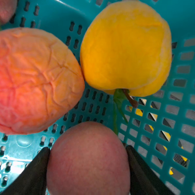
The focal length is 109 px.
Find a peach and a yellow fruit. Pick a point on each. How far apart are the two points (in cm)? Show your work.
Peach: at (88, 158), depth ≈ 7.0 cm
Yellow fruit: at (126, 49), depth ≈ 6.7 cm
Gap in the image plane ≈ 6.8 cm
Depth gap = 7.0 − 6.7 = 0.3 cm
Total distance = √(gap in the image plane² + depth gap²) = √(6.8² + 0.3²) = 6.8 cm
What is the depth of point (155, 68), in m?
0.07
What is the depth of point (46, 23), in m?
0.11
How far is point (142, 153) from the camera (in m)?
0.11
